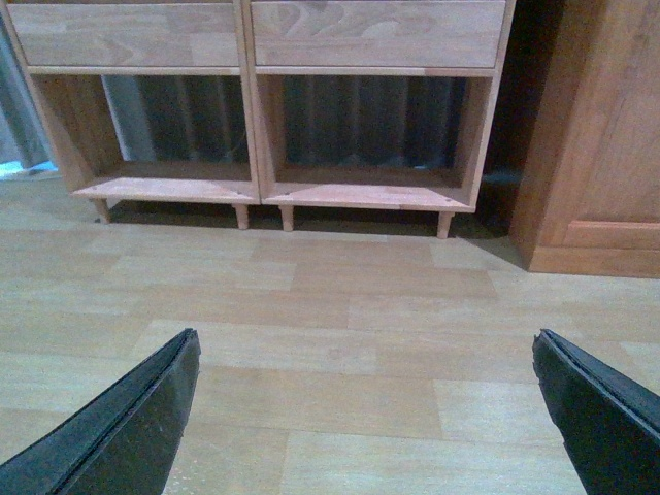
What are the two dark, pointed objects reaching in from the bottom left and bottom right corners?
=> Gripper fingers
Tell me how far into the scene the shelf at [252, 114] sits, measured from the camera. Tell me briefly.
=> I'd estimate 103.0 cm.
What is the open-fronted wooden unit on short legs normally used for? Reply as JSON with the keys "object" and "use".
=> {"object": "wooden shelf unit", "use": "storing and displaying things"}
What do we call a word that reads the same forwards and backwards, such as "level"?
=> It is called a palindrome.
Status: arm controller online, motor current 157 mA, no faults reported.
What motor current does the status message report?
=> 157 mA
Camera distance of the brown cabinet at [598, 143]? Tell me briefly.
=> Roughly 86.0 cm from the viewpoint.
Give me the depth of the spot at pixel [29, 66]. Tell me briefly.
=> Roughly 101.2 cm.
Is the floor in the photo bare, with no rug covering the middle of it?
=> Yes, it is bare
